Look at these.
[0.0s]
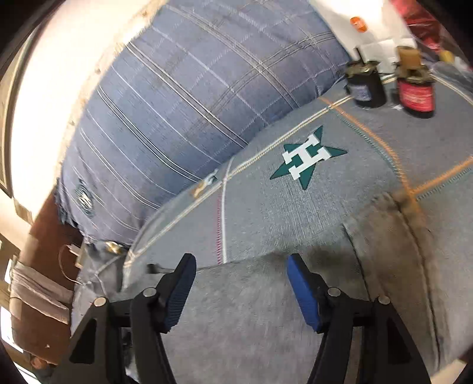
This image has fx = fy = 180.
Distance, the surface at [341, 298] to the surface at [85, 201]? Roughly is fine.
About 32 inches.
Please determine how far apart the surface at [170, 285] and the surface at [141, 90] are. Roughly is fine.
About 19 inches.
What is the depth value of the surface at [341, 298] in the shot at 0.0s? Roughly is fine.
About 3 inches.
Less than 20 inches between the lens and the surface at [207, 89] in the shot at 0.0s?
Yes.
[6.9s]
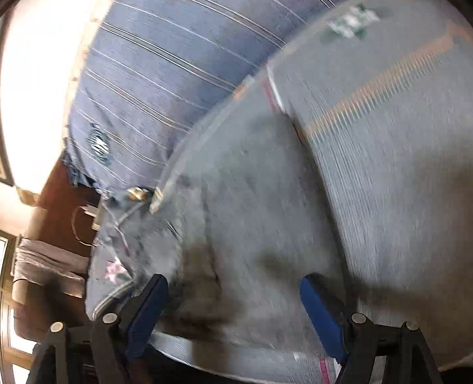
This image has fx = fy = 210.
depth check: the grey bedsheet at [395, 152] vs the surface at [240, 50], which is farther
The surface at [240, 50].
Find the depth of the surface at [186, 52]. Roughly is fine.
About 15 inches.
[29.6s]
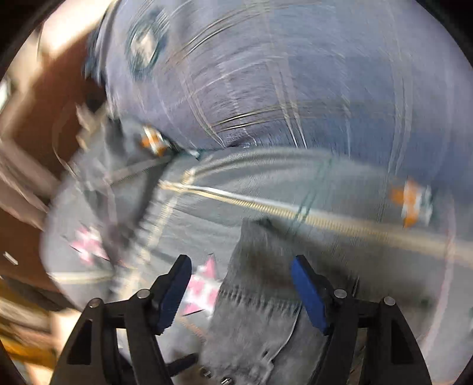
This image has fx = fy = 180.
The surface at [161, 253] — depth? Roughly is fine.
About 11 inches.
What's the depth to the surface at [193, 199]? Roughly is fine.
About 12 inches.
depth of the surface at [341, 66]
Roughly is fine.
About 6 inches.
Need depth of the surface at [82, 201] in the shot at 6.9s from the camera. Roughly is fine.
About 27 inches.
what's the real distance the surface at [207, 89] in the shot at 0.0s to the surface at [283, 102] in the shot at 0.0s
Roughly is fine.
About 7 inches.
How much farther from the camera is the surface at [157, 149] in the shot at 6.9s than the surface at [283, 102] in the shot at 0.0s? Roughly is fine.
9 inches.
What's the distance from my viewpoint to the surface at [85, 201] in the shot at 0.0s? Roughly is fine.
About 21 inches.
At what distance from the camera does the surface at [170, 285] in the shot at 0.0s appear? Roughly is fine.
About 3 inches.
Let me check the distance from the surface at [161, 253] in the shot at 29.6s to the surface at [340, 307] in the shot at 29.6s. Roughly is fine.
About 11 inches.
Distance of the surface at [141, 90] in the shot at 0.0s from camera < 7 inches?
No.
